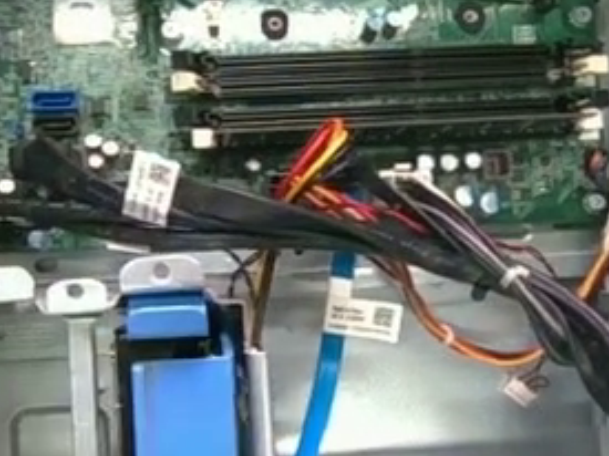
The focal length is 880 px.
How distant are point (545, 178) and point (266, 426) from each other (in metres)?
0.189

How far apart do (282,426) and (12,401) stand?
10.3 cm

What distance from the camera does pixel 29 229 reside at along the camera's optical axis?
0.309 m

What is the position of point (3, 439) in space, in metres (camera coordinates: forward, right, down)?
(0.320, -0.113, 0.079)

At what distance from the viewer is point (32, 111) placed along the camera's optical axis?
0.314 m

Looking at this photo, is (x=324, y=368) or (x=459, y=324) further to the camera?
(x=459, y=324)

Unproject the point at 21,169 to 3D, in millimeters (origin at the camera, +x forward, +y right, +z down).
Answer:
(276, -90, -19)

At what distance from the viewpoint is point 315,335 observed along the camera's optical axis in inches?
13.50

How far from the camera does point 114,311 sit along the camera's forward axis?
0.186m

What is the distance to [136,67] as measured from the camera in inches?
12.76

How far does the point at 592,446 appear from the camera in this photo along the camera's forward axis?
1.161 feet

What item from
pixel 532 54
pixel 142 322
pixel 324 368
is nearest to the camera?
pixel 142 322

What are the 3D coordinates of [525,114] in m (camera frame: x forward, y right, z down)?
(0.333, 0.082, -0.042)

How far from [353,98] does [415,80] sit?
2.4cm

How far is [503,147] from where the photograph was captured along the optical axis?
0.340 m

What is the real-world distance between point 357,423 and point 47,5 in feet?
0.648

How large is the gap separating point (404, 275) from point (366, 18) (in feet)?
0.330

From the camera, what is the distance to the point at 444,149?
331 millimetres

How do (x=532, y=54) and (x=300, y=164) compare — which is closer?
(x=300, y=164)

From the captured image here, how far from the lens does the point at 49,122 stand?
31.4 cm

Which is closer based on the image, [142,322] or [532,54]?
[142,322]

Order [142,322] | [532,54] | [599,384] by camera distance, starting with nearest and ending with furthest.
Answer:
[142,322], [599,384], [532,54]

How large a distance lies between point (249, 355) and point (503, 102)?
17.6cm
